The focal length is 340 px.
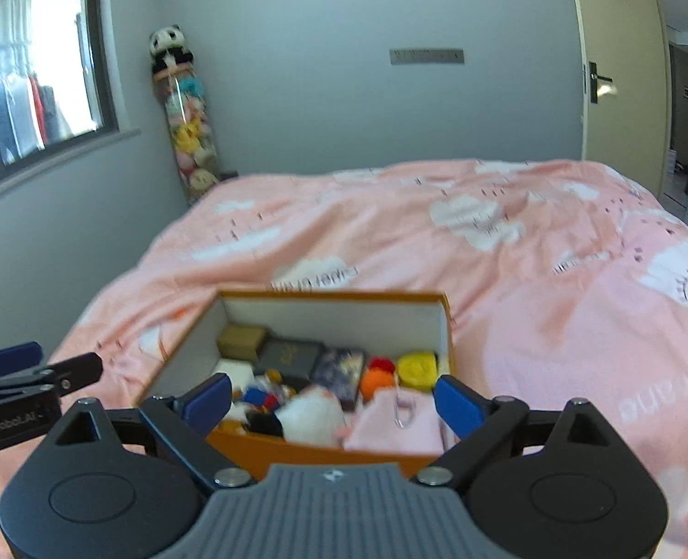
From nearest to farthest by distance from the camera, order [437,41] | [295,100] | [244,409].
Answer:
[244,409] < [437,41] < [295,100]

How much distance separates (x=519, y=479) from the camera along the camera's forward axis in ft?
0.163

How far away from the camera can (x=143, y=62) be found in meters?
1.575

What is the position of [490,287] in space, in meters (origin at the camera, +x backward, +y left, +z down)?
(-0.546, -0.248, 0.011)

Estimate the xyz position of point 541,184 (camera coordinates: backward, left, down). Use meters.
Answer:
(-0.937, -0.630, -0.307)

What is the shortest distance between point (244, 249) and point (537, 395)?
1.816ft

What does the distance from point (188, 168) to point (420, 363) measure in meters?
2.129

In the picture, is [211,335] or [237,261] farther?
[237,261]

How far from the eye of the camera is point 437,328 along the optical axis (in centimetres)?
41.1

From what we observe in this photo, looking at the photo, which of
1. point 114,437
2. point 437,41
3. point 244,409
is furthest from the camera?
point 437,41

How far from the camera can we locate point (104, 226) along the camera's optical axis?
1460mm

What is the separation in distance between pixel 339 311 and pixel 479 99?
184.7 centimetres

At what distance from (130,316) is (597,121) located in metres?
2.325

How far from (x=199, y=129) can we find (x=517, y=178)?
1858mm

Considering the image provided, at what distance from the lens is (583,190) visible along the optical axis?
0.893 m

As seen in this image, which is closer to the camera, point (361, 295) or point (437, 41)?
point (361, 295)

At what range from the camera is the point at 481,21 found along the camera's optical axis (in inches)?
56.33

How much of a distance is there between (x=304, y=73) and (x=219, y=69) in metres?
0.578

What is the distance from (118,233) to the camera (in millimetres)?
1579

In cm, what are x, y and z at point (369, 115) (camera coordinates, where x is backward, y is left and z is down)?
(-188.1, -15.6, -97.4)

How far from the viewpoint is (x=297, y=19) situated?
1613mm

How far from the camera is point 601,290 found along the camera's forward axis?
1.071ft

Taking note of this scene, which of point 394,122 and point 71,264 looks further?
point 394,122
